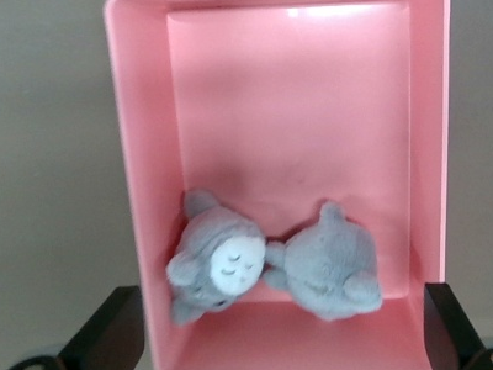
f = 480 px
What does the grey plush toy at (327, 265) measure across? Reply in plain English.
Close to 8.6 cm.
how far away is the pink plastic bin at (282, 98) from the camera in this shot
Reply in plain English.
Its depth is about 43.9 cm.
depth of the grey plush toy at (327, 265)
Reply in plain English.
40.8 cm, roughly.
